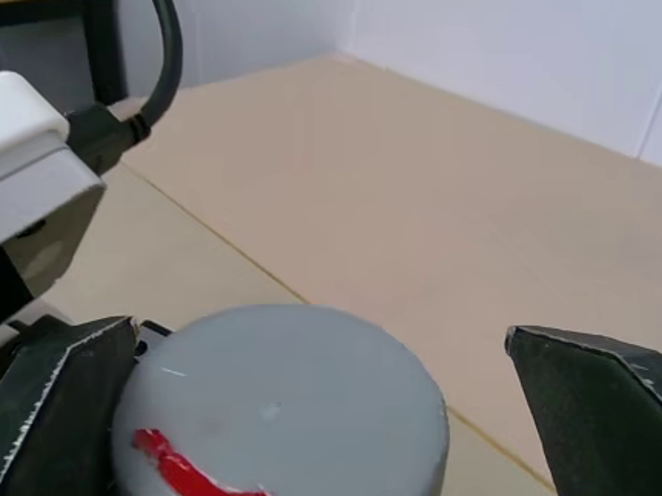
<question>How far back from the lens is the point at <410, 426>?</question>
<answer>Around 8.1 centimeters.</answer>
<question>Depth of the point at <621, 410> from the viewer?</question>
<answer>Around 7.4 centimeters.</answer>
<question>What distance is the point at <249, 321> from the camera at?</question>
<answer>Around 9.7 centimeters.</answer>
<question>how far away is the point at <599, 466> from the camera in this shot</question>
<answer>Around 7.8 centimeters.</answer>
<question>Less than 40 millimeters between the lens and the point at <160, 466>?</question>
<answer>Nope.</answer>
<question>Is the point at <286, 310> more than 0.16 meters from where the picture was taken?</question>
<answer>Nope.</answer>
